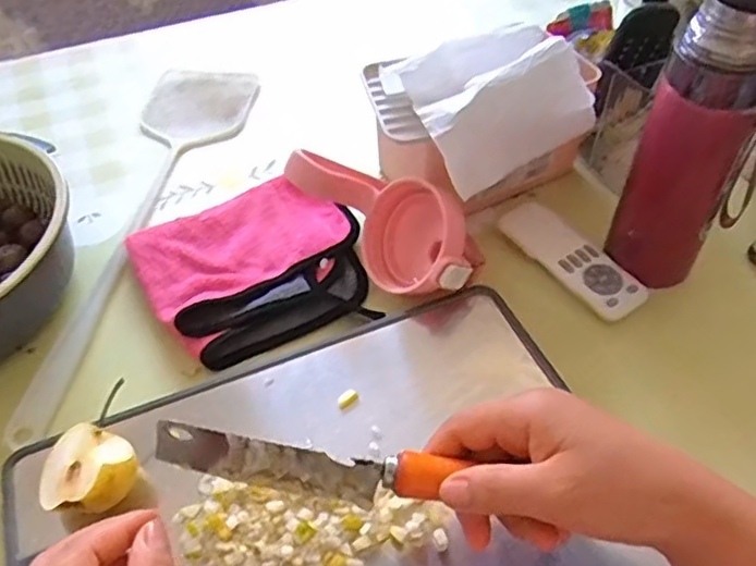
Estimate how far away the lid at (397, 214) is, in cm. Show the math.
Edge pixels: (299, 149), (420, 295)
Real size ≈ 14.5 cm
Size in pixels = √((420 − 299)² + (295 − 149)²) = 190 px
Focal length ≈ 660 px
Distance from the camera = focal length × real size / size in pixels = 660 × 14.5 / 190 = 50.4 cm
